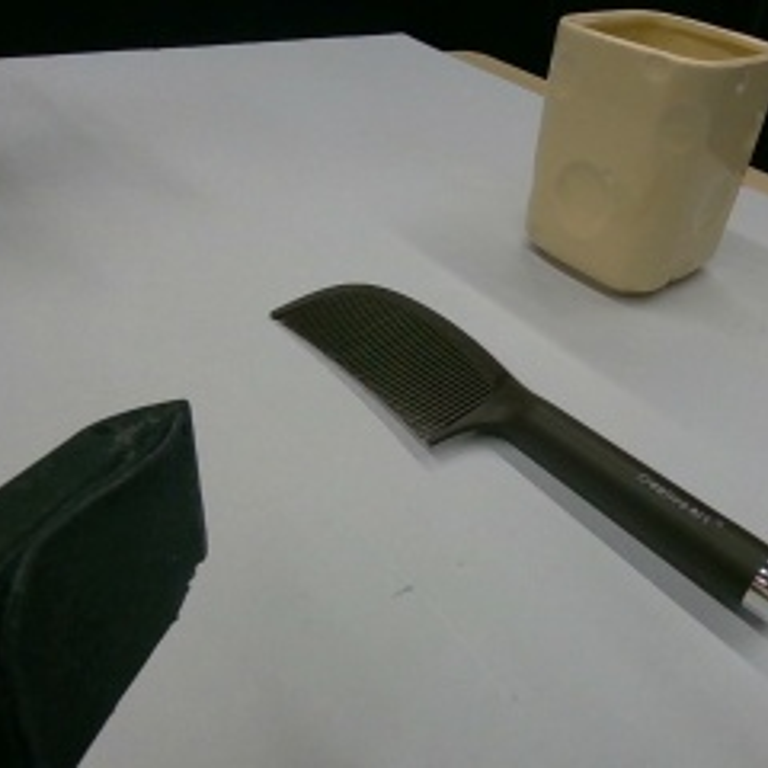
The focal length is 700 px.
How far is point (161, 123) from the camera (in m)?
0.45
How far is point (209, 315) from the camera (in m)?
0.29
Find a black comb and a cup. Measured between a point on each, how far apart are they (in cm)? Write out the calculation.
Black comb: pixel (408, 353), depth ≈ 26.9 cm
Cup: pixel (660, 81), depth ≈ 26.9 cm
Offset across the image ≈ 14.4 cm
Depth offset = 26.9 − 26.9 = 0.0 cm
Straight-line distance = √(offset across the image² + depth offset²) = √(14.4² + 0.0²) = 14.4 cm
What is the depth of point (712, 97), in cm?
27.3
